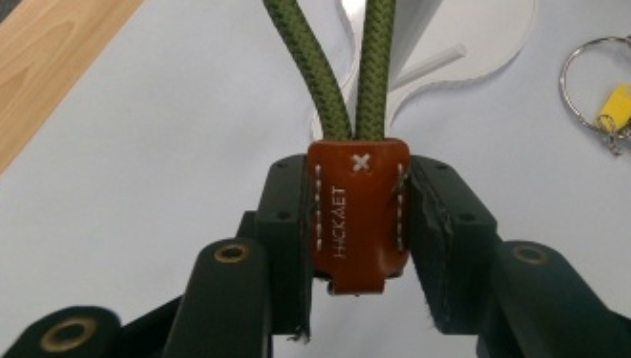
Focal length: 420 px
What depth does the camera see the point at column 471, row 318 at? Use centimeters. 7.9 cm, roughly.
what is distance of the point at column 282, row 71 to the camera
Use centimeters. Estimated at 33.1 cm.
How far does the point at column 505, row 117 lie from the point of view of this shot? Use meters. It's about 0.336 m away.
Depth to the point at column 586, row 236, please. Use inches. About 12.7 in from the camera.
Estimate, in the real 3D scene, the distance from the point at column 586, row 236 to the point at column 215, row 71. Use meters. I get 0.323 m.
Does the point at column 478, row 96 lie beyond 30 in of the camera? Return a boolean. False
